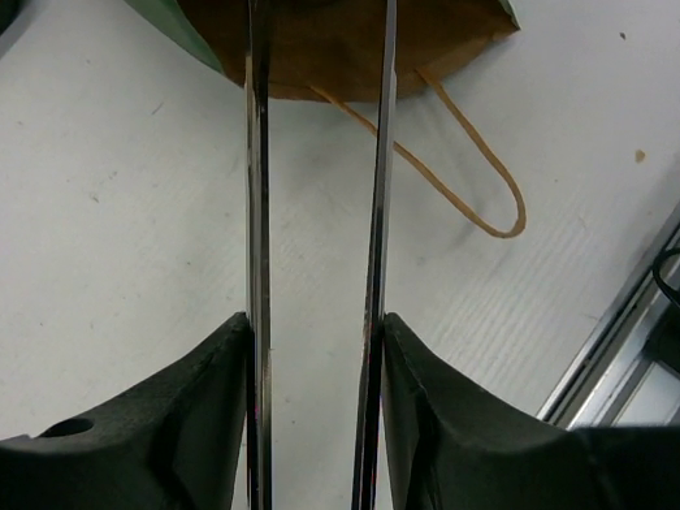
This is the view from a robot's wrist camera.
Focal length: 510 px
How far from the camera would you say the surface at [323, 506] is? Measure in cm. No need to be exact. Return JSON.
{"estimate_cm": 27}
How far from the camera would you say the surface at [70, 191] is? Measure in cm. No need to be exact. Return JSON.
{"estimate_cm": 29}
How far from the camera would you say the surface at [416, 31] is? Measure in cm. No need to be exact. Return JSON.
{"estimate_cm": 29}
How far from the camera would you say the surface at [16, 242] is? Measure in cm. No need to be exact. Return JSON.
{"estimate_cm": 29}
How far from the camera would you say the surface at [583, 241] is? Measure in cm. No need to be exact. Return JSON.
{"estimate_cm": 28}
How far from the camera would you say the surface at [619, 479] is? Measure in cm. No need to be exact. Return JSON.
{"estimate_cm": 3}
